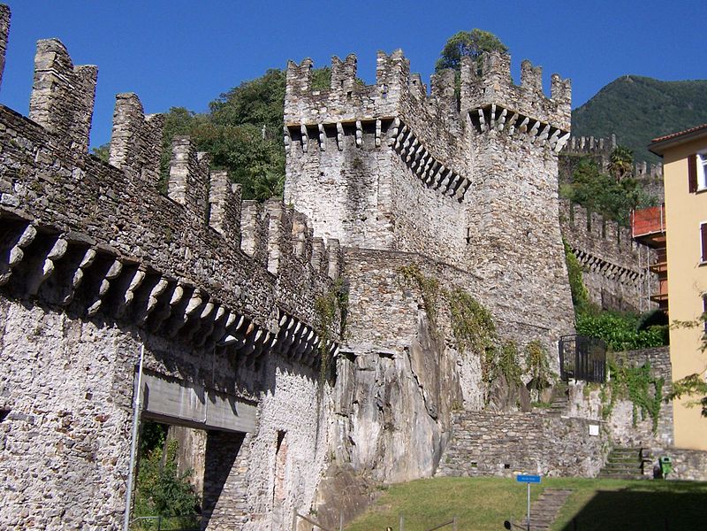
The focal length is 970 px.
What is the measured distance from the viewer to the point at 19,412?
13.5 m

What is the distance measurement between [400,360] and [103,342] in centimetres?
1380

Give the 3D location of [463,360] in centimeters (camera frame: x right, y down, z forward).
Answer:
(352, 304, 3111)

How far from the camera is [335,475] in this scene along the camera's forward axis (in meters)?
26.2

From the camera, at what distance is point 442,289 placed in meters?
31.0

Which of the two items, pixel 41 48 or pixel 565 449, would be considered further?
pixel 565 449

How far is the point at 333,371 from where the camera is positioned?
90.6 feet

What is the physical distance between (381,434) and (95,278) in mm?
13754

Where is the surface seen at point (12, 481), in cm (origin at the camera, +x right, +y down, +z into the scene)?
(-466, 296, 1333)

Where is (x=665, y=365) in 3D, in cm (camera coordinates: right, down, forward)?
(1087, 346, 3388)

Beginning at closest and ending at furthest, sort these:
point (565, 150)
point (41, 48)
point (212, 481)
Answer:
1. point (41, 48)
2. point (212, 481)
3. point (565, 150)

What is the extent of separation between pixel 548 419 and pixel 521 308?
24.7ft

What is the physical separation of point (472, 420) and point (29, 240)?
1857cm

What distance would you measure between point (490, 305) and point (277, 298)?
44.5 feet

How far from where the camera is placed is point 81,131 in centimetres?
1489

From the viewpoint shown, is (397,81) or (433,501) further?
(397,81)

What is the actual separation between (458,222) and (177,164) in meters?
20.0

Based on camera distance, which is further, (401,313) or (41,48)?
(401,313)

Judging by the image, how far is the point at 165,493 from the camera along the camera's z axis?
29.3 m

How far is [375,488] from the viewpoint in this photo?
86.0 feet

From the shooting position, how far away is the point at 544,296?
3712cm

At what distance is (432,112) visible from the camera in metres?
36.1

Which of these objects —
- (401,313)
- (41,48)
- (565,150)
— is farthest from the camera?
(565,150)
